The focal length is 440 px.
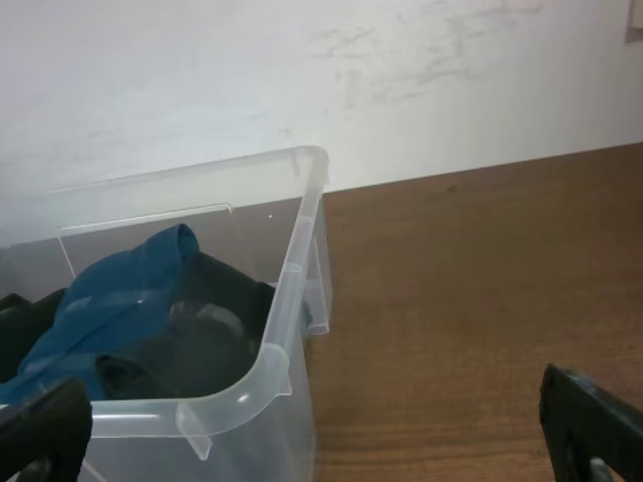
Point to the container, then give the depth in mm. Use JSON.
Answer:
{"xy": [273, 362], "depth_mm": 164}

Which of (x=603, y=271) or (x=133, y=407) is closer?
(x=133, y=407)

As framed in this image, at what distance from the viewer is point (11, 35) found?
54.0cm

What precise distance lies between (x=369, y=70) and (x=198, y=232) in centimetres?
30.9

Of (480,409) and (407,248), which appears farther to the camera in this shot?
(407,248)

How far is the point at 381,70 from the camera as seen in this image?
558mm

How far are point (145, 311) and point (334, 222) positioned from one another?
285 millimetres

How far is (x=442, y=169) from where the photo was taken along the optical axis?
62.0cm

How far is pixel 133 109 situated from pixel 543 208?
53.5cm

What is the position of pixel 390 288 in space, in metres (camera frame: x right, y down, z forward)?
(0.065, 0.045, 0.417)

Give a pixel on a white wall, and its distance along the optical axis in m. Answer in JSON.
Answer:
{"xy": [273, 67], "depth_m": 0.559}

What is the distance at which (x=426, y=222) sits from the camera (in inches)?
20.17

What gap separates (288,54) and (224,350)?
416 millimetres

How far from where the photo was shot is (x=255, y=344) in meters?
0.293

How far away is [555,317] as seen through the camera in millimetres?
349

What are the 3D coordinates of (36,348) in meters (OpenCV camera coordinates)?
(-0.210, 0.080, 0.308)

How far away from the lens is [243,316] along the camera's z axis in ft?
1.010

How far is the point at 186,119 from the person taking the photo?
0.593 m

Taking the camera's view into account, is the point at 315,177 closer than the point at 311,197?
No
